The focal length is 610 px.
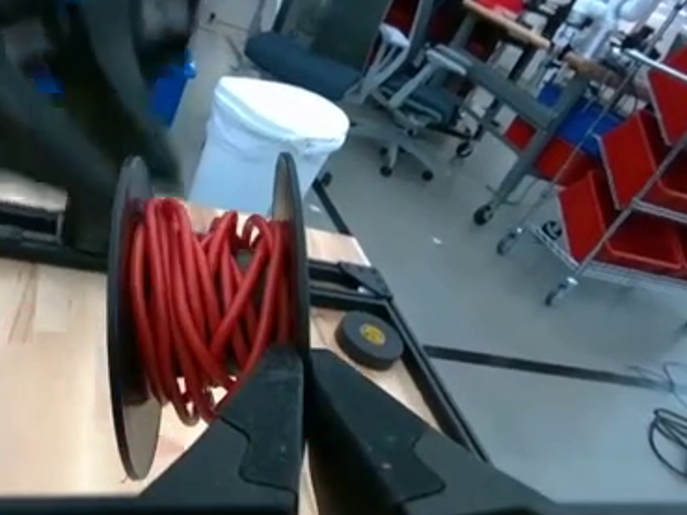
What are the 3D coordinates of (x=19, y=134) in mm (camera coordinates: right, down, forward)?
(-91, -35, 158)

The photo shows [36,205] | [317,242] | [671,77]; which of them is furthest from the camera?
[671,77]

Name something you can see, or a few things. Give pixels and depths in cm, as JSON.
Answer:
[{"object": "small black reel", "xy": [209, 309], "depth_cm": 11.8}]

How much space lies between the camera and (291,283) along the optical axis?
0.119 m

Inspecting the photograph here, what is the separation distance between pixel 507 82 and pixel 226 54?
1763 millimetres

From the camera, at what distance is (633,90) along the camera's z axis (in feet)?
10.434

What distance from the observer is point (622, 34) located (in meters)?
3.332

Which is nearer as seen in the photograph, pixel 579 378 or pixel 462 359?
pixel 462 359

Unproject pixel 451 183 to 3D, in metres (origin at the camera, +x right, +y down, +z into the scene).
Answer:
(0.671, -0.476, 4.035)

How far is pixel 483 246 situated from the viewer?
3.357 metres

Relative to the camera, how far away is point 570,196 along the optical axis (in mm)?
3242

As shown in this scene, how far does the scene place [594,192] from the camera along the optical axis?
308.8cm

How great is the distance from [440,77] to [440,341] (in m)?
1.982

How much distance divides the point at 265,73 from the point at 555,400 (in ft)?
5.974

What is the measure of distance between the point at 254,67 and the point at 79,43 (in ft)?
9.022

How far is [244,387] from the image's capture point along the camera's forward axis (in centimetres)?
8.4

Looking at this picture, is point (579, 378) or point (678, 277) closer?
point (579, 378)

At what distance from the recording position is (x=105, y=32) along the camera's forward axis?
183 millimetres
